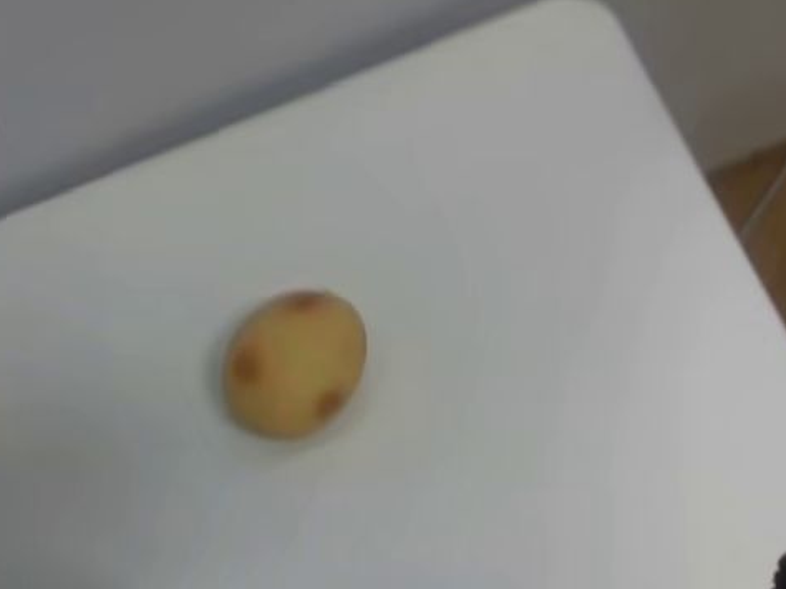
Would you mind estimating how wide the potato is?
6.4 cm

